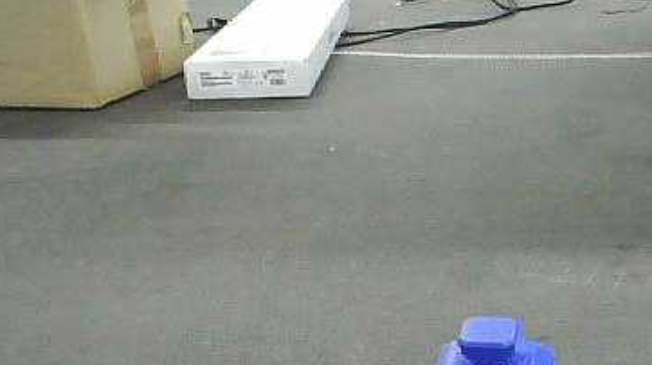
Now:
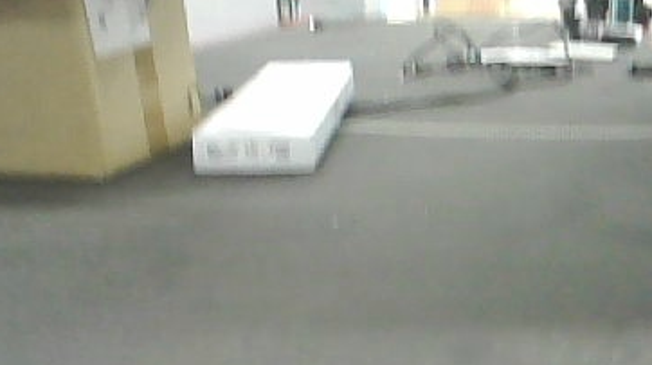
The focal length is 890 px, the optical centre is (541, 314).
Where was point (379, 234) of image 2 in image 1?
[377, 159]
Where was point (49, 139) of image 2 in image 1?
[39, 66]
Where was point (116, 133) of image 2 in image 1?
[106, 61]
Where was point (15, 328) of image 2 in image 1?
[11, 254]
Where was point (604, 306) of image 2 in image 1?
[607, 228]
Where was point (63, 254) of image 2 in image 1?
[58, 182]
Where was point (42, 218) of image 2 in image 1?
[35, 147]
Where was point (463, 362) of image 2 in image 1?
[465, 284]
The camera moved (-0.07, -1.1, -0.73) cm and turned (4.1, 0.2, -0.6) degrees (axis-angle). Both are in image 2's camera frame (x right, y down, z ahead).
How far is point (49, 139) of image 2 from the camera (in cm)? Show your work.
Same point in image 1: (39, 66)
Lens distortion: small
Without the rotation = (39, 66) rotated by (-4.1, -0.2, 0.6) degrees = (46, 128)
Disparity in y = 128 - 139 = -11 px
Pixels from centre = 128 - 314 = -186 px
Depth = (focal length · move down - pixels from centre · move ahead) / disparity = (890 · (-1.1) - (-186) · (-0.73)) / (-11) = (-979 - 135.78) / (-11) = -1114.78 / (-11) = 101.3 cm
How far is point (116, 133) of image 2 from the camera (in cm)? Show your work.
Same point in image 1: (106, 61)
Lens distortion: small
Without the rotation = (106, 61) rotated by (-4.1, -0.2, 0.6) degrees = (112, 124)
Disparity in y = 124 - 133 = -9 px, too small to triangulate
Depth ≈ 104.2 cm
